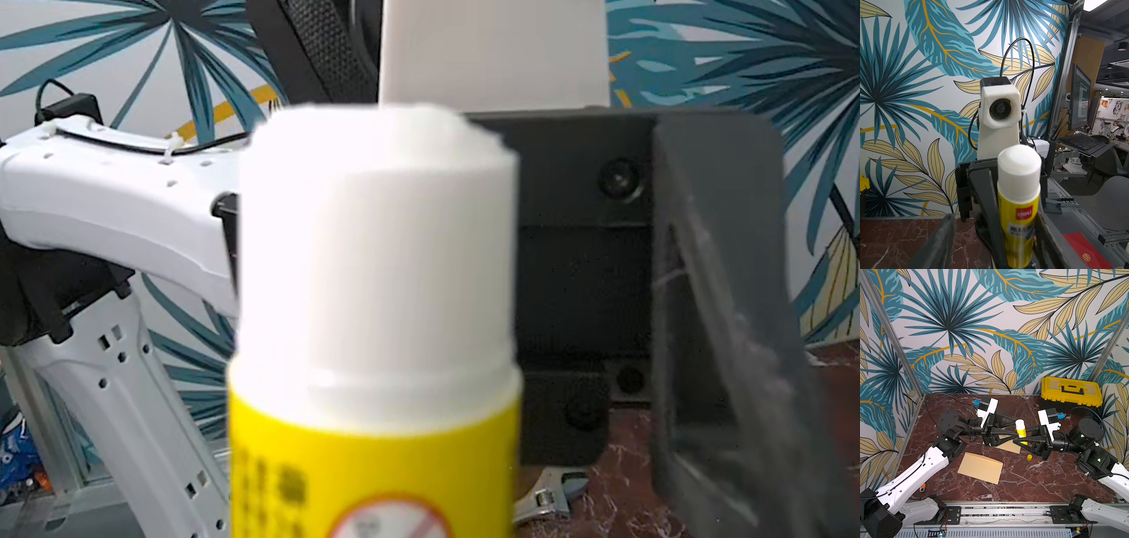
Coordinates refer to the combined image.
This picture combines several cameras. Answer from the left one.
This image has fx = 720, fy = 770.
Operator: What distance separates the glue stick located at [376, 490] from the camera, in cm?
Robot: 5.0cm
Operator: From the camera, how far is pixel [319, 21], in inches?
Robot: 8.5in
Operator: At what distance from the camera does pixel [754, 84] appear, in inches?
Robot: 29.4in
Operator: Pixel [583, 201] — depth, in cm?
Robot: 14.2cm
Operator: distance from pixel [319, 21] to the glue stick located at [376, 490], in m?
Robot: 0.189m
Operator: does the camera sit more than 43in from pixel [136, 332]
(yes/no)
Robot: No
